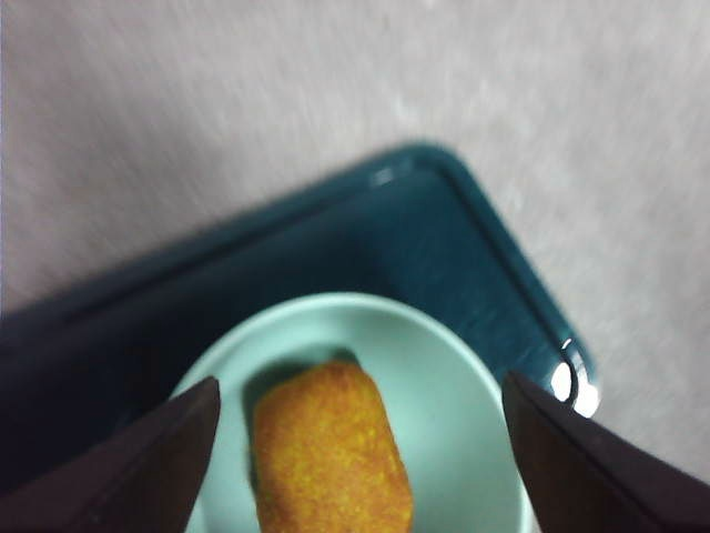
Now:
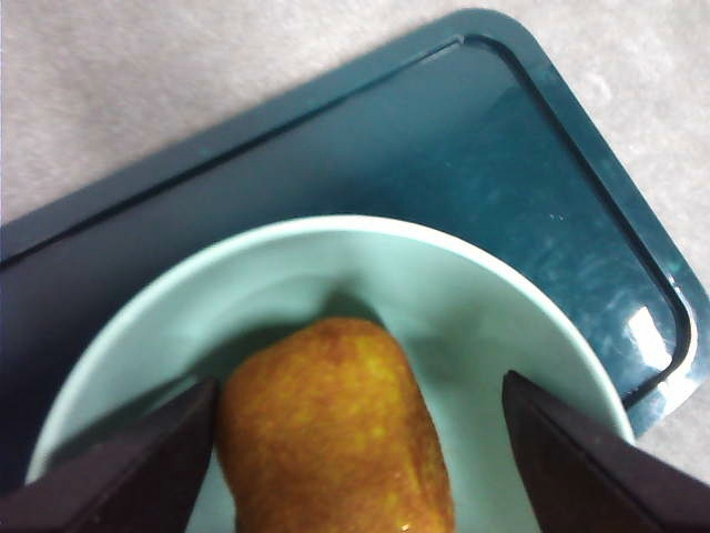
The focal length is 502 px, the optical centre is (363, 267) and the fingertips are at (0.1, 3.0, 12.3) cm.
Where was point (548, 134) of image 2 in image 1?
[475, 235]
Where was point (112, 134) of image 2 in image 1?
[153, 220]
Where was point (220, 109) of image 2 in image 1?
[237, 205]
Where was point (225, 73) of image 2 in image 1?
[242, 178]
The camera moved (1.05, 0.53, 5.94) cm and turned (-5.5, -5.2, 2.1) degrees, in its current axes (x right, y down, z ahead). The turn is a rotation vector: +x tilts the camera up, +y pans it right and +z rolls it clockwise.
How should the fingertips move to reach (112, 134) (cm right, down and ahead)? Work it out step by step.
In image 1: (153, 220)
Lens distortion: small
With the camera's turn undone = (153, 220) rotated by (5.5, 5.2, -2.1) degrees = (200, 180)
Parallax in x = 200 − 112 = 88 px
Pixels from centre = 200 − 363 = -163 px
Depth = (focal length × move right − pixels from centre × move ahead) / parallax = (502 × 1.05 − (-163) × 5.94) / 88 = (527.1 − (-968.22)) / 88 = 1495.32 / 88 = 17.0 cm
Right of the camera = (x − centre x) × depth / focal length = (112 − 363) × 17.0 / 502 = -8.5 cm
Down from the camera = (y − centre y) × depth / focal length = (134 − 267) × 17.0 / 502 = -4.5 cm
From the fingertips = (right, down, depth) − fingertips = (-8.5, -4.5, 17.0) − (0.1, 3.0, 12.3) = (-8.6, -7.5, 4.7) cm
Between the fingers? no
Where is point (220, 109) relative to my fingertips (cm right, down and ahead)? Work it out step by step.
In image 1: (237, 205)
Lens distortion: small
With the camera's turn undone = (237, 205) rotated by (5.5, 5.2, -2.1) degrees = (280, 161)
Parallax in x = 280 − 220 = 60 px
Pixels from centre = 280 − 363 = -83 px
Depth = (focal length × move right − pixels from centre × move ahead) / parallax = (502 × 1.05 − (-83) × 5.94) / 60 = (527.1 − (-493.02)) / 60 = 1020.12 / 60 = 17.0 cm
Right of the camera = (x − centre x) × depth / focal length = (220 − 363) × 17.0 / 502 = -4.8 cm
Down from the camera = (y − centre y) × depth / focal length = (109 − 267) × 17.0 / 502 = -5.4 cm
From the fingertips = (right, down, depth) − fingertips = (-4.8, -5.4, 17.0) − (0.1, 3.0, 12.3) = (-4.9, -8.4, 4.7) cm
Between the fingers? no
